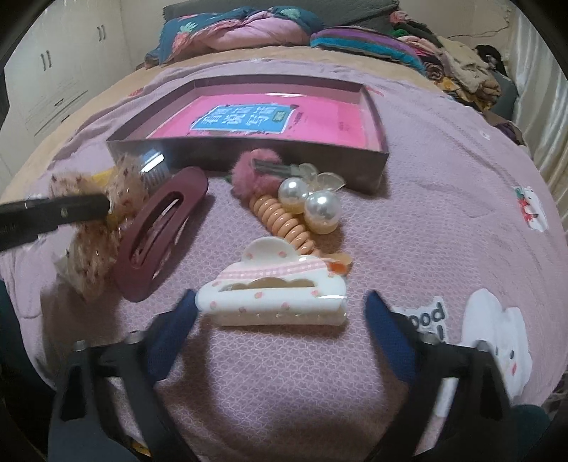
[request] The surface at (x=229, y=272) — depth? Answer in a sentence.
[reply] It's roughly 11.5 centimetres from the lens.
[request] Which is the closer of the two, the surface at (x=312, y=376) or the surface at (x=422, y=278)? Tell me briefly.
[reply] Should be the surface at (x=312, y=376).
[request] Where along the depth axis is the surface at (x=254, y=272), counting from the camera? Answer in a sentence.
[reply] It's about 11.1 centimetres away.
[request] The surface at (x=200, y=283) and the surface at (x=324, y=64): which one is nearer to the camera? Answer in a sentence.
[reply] The surface at (x=200, y=283) is nearer.
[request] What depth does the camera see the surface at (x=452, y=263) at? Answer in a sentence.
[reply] I'd estimate 12.6 centimetres.
